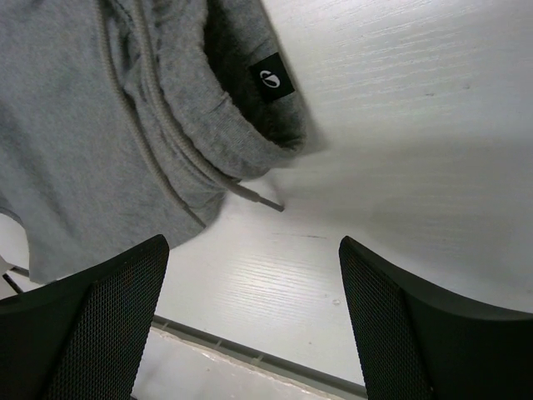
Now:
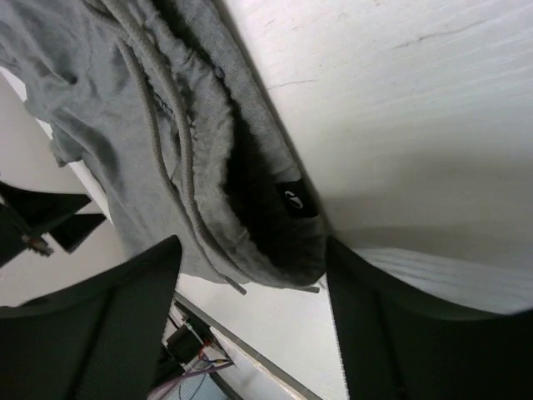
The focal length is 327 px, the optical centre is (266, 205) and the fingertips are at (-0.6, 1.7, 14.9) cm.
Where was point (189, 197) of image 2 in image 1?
[153, 87]
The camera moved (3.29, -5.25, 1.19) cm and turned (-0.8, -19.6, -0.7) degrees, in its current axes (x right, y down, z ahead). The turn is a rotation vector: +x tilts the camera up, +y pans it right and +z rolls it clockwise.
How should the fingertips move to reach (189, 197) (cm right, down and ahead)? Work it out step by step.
In image 1: (153, 87)
Lens distortion: small
Corrected for the turn = (153, 87) rotated by (0.8, 19.6, 0.7) degrees = (270, 88)
Shift in y = 88 - 197 = -109 px
Pixels from centre = 88 - 205 = -117 px
Depth = (focal length × move down - pixels from centre × move ahead) / shift = (327 × (-5.25) - (-117) × 1.19) / (-109) = (-1716.75 - (-139.23)) / (-109) = -1577.52 / (-109) = 14.5 cm
Right of the camera = (x - centre x) × depth / focal length = (189 - 266) × 14.5 / 327 = -3.4 cm
Down from the camera = (y - centre y) × depth / focal length = (197 - 205) × 14.5 / 327 = -0.4 cm
From the fingertips = (right, down, depth) - fingertips = (-3.4, -0.4, 14.5) - (-0.6, 1.7, 14.9) = (-2.8, -2.1, -0.4) cm
If I closed now, would that point be between the fingertips? maybe
